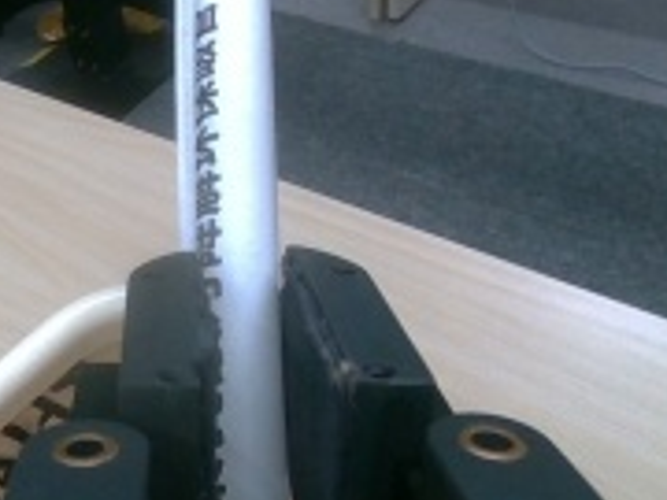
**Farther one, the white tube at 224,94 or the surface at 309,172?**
The surface at 309,172.

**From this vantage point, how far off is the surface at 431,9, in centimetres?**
172.8 centimetres.

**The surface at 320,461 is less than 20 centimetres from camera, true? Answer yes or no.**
Yes.

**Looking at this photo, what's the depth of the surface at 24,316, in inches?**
14.2 inches.

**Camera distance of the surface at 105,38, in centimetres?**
153.1 centimetres.

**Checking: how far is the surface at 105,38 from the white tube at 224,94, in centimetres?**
153.4 centimetres.

